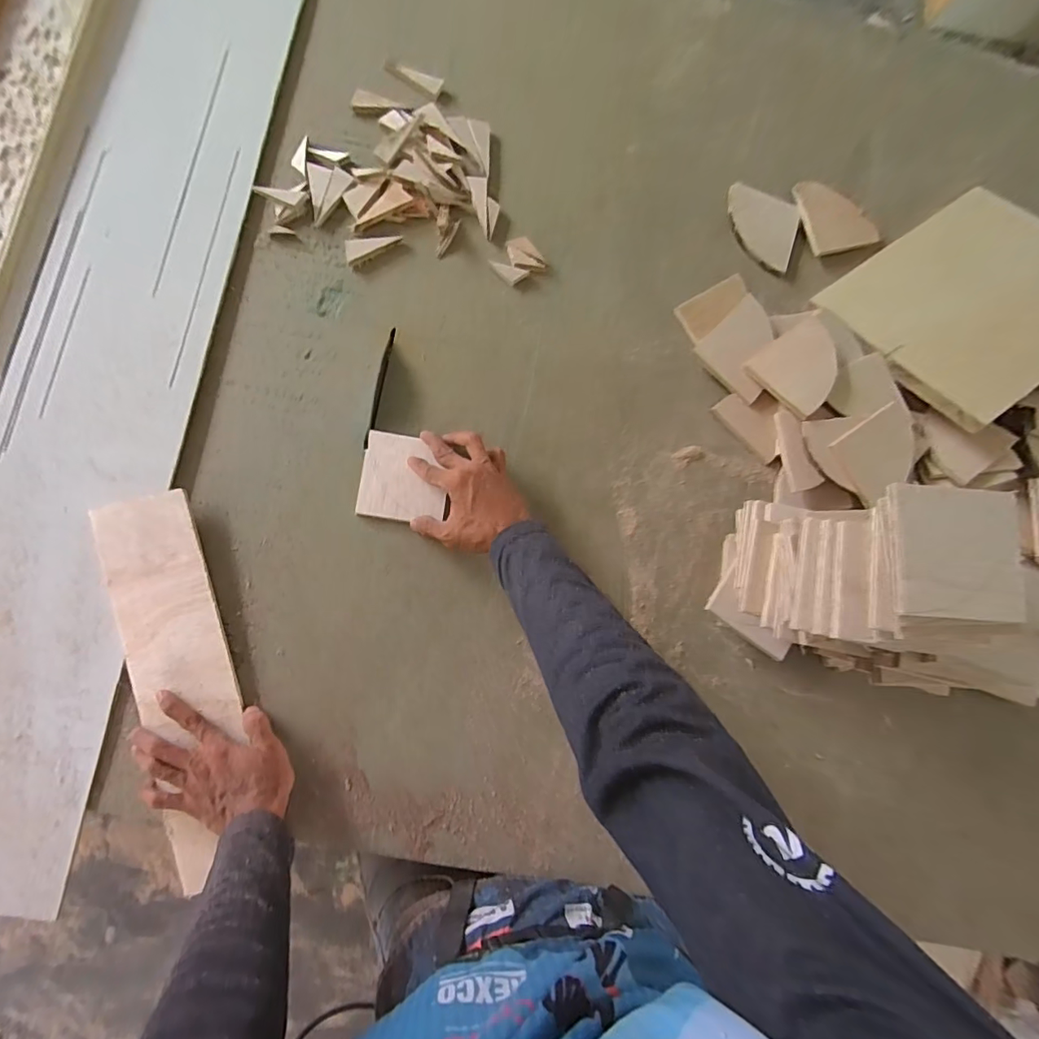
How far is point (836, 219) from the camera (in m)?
0.65
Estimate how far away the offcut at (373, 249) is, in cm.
60.4
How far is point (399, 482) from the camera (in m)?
0.57
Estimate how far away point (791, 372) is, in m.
0.58
